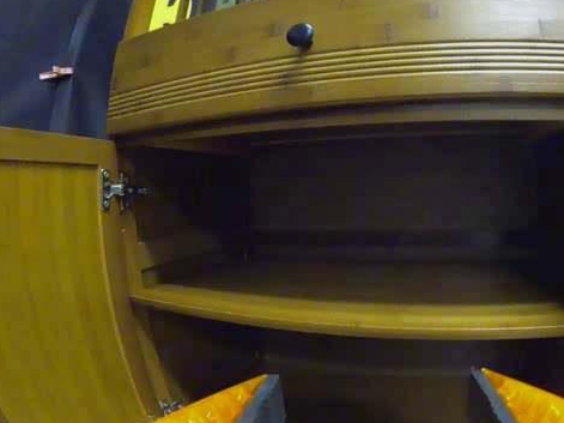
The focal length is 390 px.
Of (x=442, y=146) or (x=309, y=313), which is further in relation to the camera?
(x=442, y=146)

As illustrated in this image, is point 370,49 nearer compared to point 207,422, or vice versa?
point 207,422

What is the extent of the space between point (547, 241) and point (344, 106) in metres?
0.359

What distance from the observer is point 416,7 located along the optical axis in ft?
0.913

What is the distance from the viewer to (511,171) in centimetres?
52.3

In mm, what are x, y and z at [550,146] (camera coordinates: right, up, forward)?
(341, 97, 397)

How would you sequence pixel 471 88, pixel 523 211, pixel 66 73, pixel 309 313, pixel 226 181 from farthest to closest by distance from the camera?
1. pixel 66 73
2. pixel 226 181
3. pixel 523 211
4. pixel 309 313
5. pixel 471 88

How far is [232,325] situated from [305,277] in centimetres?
22.0

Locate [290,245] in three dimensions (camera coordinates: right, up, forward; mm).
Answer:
(14, -66, 667)

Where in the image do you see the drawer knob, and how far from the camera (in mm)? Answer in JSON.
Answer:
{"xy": [299, 36], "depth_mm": 303}

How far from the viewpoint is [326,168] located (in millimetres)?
638

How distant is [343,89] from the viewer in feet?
0.999

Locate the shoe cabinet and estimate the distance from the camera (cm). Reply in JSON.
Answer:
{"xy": [365, 65], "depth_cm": 29.7}

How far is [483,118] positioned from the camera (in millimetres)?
271

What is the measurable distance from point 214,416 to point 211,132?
1.021 ft

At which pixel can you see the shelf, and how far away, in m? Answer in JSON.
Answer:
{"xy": [365, 310], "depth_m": 0.380}

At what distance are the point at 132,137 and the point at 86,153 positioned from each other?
0.193 ft

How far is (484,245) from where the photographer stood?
544 mm

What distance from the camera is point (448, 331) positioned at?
0.309 m

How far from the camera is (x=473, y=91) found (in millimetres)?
261
